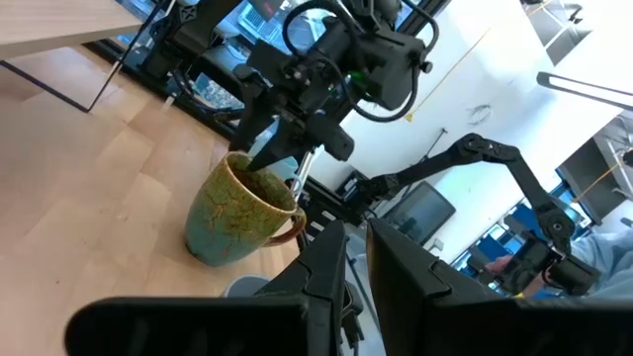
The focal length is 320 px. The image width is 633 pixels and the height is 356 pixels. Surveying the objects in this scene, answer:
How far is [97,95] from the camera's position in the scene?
19.27 inches

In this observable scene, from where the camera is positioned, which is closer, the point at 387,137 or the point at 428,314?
the point at 428,314

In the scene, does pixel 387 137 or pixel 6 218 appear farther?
pixel 387 137

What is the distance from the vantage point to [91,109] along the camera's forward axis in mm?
450

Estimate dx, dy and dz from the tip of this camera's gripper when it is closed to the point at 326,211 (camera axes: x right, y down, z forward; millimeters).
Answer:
(10, 63, 774)

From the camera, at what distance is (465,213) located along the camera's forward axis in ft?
9.305

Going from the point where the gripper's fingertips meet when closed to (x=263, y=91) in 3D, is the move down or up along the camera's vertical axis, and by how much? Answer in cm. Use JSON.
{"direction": "up", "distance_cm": 13.2}

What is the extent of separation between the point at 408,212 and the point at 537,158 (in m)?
1.274

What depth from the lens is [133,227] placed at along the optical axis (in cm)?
33.7

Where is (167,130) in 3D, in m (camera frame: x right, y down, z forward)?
(-0.269, -0.091, 0.566)

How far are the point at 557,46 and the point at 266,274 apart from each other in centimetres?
332.1

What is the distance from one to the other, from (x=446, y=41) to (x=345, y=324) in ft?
9.196

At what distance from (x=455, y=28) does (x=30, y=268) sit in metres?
3.035

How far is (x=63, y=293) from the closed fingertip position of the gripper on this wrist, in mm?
250

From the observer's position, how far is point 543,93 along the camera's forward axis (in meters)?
2.766

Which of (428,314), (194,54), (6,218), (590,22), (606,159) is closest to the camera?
(428,314)

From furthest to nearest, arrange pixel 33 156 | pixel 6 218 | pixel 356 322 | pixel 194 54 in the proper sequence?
pixel 194 54
pixel 356 322
pixel 33 156
pixel 6 218

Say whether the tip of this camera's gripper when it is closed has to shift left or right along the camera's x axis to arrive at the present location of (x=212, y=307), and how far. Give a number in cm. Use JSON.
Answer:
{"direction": "left", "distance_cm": 2.2}

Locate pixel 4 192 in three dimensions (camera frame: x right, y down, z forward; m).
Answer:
(-0.267, 0.009, 0.269)

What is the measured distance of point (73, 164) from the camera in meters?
0.347

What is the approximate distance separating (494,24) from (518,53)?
0.340m

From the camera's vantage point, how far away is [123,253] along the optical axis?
11.94 inches

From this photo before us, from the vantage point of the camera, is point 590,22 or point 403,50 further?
point 590,22

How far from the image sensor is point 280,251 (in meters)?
0.515

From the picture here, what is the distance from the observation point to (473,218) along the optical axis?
284.1 cm

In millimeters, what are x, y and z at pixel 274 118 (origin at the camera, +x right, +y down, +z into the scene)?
(-59, -83, 423)

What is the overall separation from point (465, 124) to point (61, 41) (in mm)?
3058
